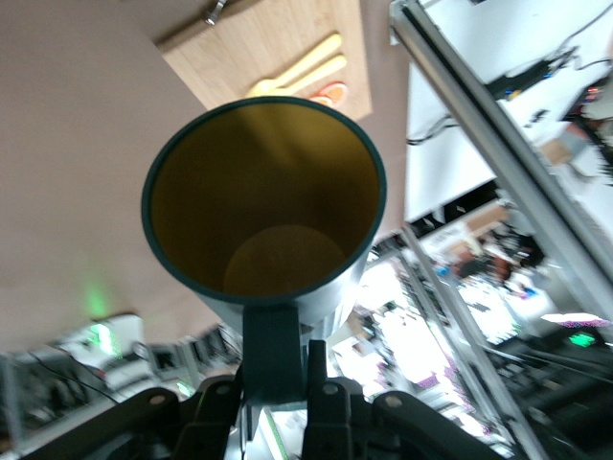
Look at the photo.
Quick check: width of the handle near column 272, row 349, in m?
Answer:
about 0.018 metres
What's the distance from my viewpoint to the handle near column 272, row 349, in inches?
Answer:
about 4.3 inches
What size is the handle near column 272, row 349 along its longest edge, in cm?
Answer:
about 2.8 centimetres
